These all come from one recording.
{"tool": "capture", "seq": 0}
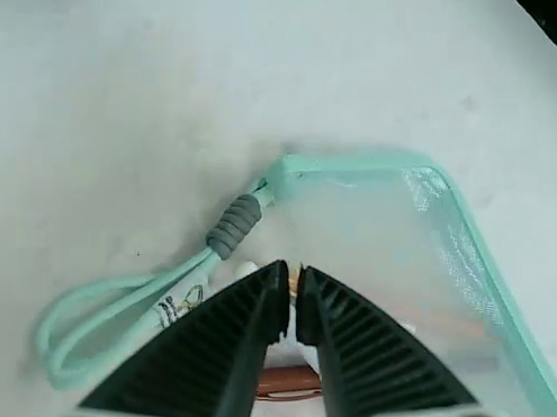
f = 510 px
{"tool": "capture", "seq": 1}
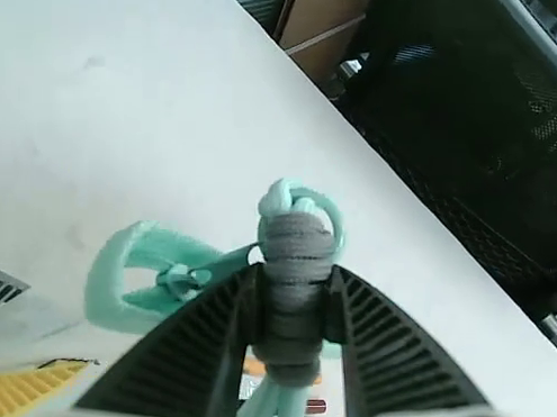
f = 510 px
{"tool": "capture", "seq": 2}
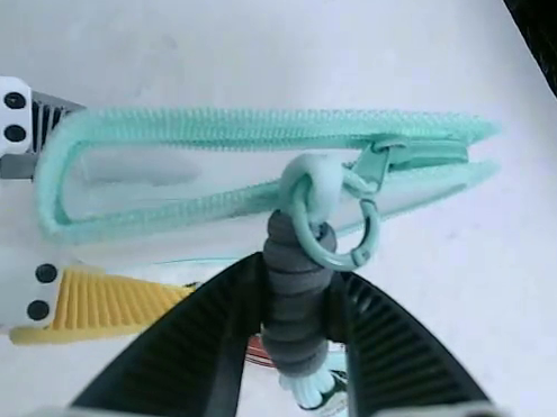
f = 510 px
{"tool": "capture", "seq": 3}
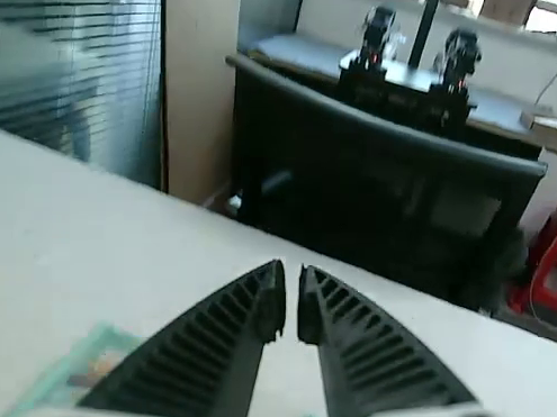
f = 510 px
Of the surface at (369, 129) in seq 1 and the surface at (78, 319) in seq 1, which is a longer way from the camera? The surface at (369, 129) in seq 1.
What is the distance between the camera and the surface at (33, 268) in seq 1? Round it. 34 centimetres.
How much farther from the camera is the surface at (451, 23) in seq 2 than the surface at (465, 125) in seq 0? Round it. 7 centimetres.
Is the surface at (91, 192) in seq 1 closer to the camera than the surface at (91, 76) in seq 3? Yes.
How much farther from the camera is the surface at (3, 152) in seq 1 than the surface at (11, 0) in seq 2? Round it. 5 centimetres.
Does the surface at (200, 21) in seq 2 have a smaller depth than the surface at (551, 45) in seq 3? Yes.
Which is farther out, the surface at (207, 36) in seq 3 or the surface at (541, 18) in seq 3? The surface at (541, 18) in seq 3.
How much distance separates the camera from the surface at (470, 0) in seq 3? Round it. 182 centimetres.
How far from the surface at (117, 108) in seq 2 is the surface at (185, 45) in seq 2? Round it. 7 centimetres.
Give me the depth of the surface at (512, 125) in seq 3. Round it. 160 centimetres.
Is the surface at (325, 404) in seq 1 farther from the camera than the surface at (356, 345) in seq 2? Yes.
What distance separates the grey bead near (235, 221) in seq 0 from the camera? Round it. 26 centimetres.
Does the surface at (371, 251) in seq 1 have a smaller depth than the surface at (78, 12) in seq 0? No.
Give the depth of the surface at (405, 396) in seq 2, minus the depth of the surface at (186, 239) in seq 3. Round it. -57 centimetres.
